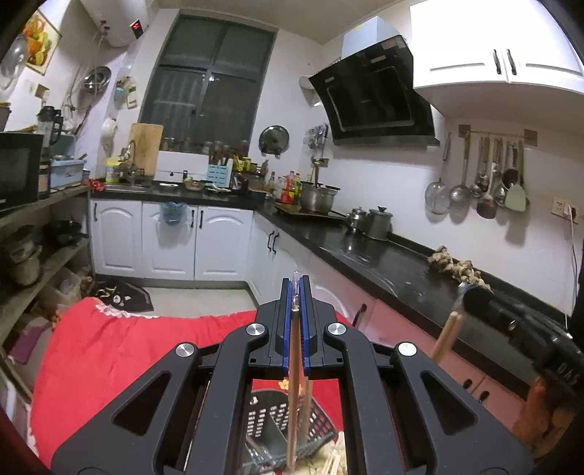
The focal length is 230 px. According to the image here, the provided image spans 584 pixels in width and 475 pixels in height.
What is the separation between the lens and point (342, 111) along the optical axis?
1.35 meters

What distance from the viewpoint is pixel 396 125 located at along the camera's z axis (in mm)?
1022

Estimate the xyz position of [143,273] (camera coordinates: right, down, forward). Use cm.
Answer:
(-110.7, 30.6, 139.4)

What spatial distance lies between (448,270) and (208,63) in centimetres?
253.8

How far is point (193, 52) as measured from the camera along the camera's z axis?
1.56 meters

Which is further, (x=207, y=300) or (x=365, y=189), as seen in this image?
(x=207, y=300)

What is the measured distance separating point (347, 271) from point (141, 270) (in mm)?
1470

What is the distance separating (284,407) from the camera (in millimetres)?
239

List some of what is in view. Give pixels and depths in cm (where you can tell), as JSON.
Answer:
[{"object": "red floral tablecloth", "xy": [110, 347]}, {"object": "black kitchen counter", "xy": [383, 256], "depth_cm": 84.5}, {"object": "dark slotted utensil basket", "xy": [270, 431]}]

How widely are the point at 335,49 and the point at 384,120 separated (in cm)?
140.2

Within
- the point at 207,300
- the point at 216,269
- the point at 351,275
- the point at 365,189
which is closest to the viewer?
the point at 351,275

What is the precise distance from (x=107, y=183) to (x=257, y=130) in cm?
144.5

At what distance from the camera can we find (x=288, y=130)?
2079mm

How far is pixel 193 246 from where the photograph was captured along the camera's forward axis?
4.941 ft

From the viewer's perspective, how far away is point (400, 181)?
45.15 inches

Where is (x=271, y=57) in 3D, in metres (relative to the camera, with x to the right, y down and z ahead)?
(-0.214, -1.795, 1.800)

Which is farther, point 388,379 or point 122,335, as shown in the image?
point 122,335

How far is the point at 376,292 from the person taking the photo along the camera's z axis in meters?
0.56
